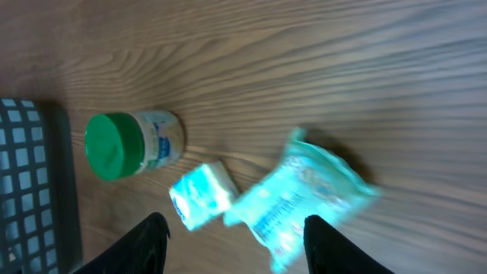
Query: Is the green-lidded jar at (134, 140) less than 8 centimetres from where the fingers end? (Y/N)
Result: N
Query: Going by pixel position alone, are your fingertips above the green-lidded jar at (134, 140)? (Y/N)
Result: N
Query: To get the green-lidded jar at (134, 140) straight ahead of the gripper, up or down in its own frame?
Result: down
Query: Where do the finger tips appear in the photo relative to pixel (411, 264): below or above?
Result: above
